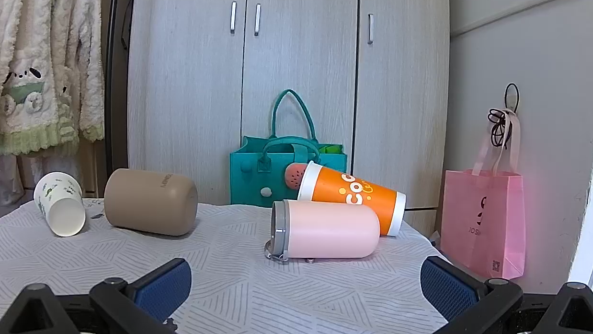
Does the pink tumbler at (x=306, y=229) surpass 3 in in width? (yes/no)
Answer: no
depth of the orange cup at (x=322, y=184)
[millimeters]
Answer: ~454 mm
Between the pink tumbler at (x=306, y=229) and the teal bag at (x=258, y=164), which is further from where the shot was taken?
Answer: the teal bag
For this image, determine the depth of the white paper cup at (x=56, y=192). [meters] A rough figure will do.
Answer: ~0.37 m
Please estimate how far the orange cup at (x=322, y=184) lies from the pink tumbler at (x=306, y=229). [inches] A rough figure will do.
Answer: ~4 in
